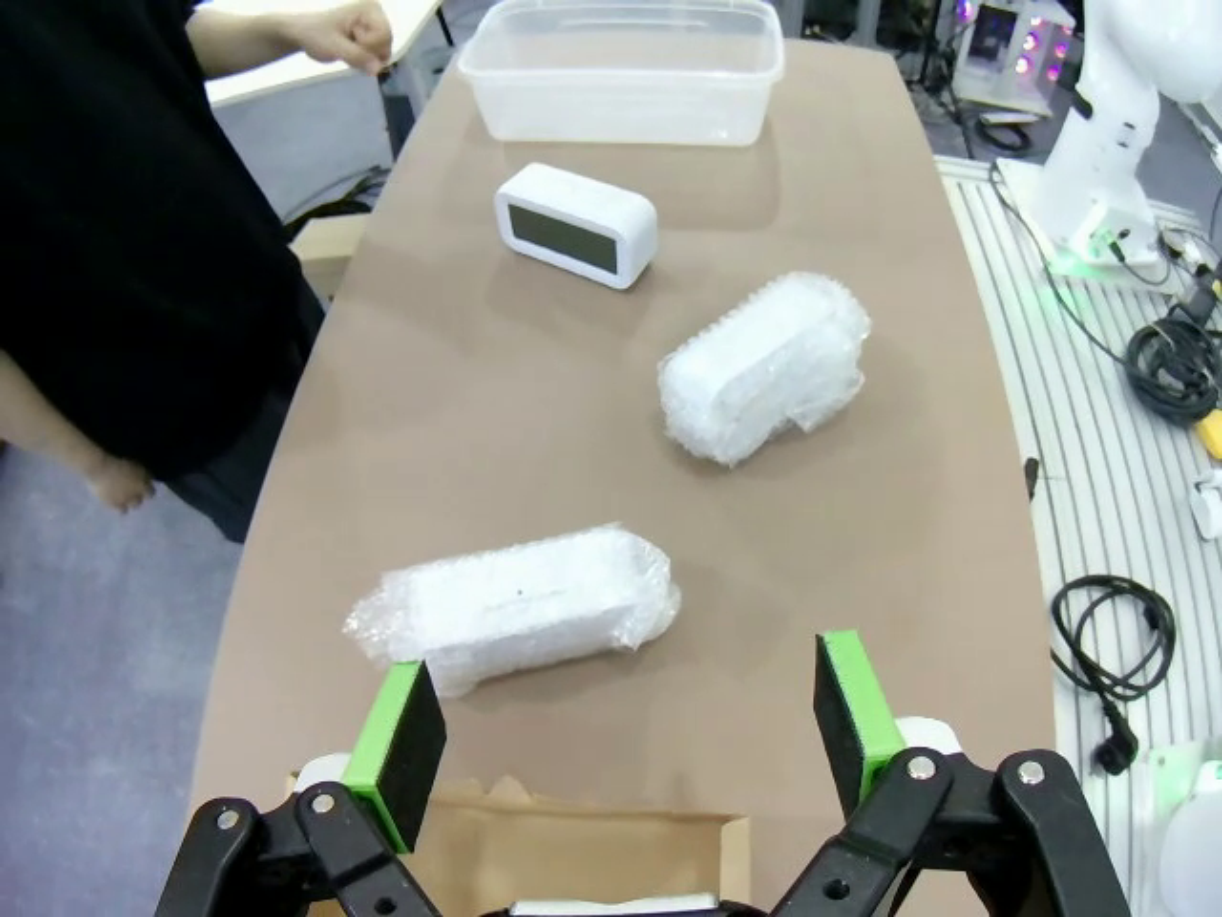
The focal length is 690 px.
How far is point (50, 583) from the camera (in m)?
1.495
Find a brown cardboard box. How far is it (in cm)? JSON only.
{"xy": [493, 849], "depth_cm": 37.7}
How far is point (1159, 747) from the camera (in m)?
0.474
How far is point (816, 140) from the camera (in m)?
0.680
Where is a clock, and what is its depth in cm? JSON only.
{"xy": [592, 228], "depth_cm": 53.4}
